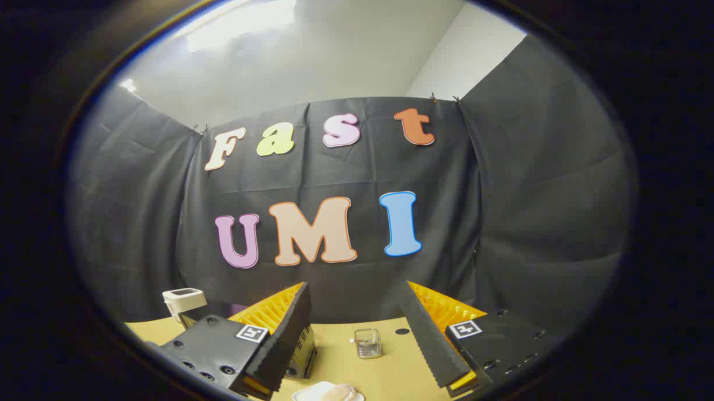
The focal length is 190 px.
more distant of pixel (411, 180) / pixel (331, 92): pixel (331, 92)
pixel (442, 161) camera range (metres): 0.871
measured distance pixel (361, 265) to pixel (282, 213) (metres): 0.429
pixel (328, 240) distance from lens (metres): 0.769
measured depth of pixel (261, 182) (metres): 0.846
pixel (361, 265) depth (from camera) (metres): 0.749
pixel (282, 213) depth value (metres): 0.793
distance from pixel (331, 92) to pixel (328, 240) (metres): 2.163
